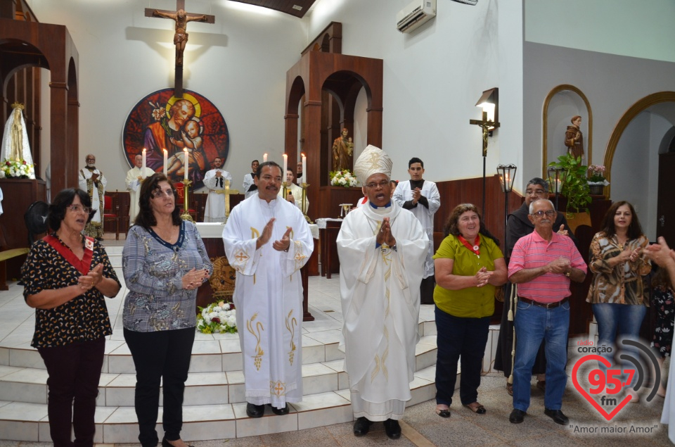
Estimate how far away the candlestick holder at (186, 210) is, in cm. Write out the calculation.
Opposite edges: (186, 178), (191, 222)
Real size ≈ 40.2 cm
Size in the image = sqrt((191 - 186)^2 + (222 - 178)^2) = 44 px
Focal length ≈ 530 px
Distance from the camera = focal length * real size / size in the image = 530 * 40.2 / 44 = 484.2 cm
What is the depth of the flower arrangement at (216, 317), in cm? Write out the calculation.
Opposite edges: (197, 317), (235, 317)
Real size ≈ 35.5 cm
Size in the image = 235 - 197 = 38 px
Distance from the camera = focal length * real size / size in the image = 530 * 35.5 / 38 = 495.1 cm
